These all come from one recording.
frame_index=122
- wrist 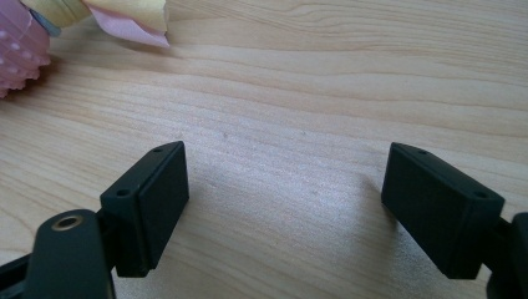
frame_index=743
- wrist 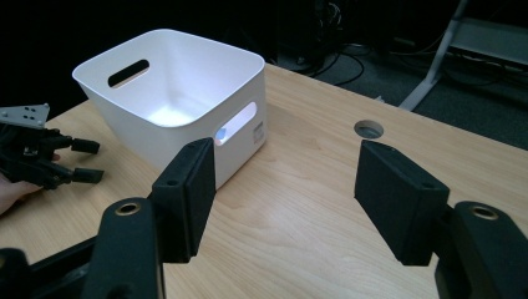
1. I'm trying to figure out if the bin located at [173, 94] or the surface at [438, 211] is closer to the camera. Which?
The surface at [438, 211]
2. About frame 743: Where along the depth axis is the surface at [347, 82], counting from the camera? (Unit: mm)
1688 millimeters
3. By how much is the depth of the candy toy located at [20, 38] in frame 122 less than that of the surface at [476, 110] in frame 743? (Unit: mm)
1333 millimeters
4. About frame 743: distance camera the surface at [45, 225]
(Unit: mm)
391 millimeters
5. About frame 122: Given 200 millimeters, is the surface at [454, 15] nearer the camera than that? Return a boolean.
True
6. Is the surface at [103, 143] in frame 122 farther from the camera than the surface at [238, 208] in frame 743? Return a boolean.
False
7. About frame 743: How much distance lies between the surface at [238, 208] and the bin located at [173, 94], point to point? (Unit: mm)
299 millimeters
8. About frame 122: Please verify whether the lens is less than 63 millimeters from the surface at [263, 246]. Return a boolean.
False
